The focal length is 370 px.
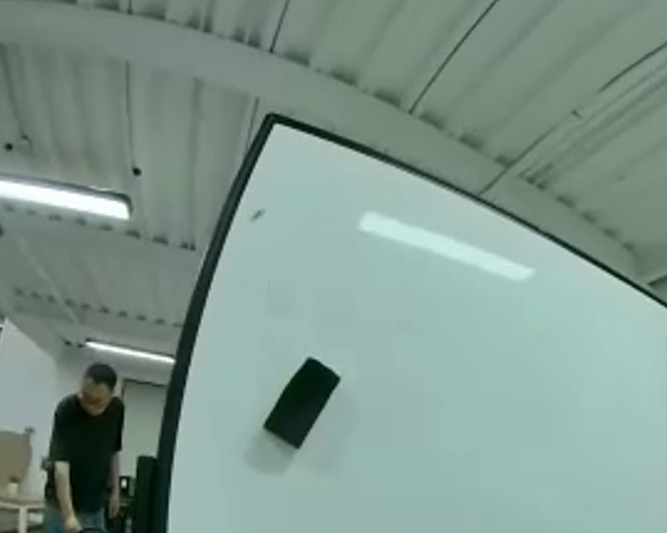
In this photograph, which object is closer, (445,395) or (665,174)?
(445,395)

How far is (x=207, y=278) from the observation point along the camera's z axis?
507mm

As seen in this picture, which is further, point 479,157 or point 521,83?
point 479,157

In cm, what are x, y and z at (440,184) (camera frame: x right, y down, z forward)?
(18.0, -15.3, 69.4)

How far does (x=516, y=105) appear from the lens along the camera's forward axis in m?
1.627

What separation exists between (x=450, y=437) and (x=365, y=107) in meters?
1.676

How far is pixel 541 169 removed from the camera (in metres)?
1.865

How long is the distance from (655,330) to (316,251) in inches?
32.66

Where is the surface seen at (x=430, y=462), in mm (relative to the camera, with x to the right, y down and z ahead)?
(112, 253, 441)

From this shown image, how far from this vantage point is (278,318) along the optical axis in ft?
1.645

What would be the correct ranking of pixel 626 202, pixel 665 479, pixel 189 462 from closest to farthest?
pixel 189 462
pixel 665 479
pixel 626 202

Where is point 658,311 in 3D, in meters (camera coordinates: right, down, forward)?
(0.825, 0.056, 0.743)

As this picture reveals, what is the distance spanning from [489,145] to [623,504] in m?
1.785

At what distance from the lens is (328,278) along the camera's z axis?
21.49 inches

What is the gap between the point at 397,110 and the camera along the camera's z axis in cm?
187.3

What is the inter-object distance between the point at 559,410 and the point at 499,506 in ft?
0.706

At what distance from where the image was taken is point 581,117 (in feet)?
4.545

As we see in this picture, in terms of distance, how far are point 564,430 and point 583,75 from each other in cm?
155.8

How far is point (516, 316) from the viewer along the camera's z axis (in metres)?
0.597

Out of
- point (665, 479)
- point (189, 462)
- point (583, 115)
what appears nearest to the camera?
point (189, 462)

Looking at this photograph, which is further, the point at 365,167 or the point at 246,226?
the point at 365,167

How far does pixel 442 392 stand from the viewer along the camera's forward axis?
1.628ft

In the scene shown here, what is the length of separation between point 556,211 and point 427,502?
2027 mm
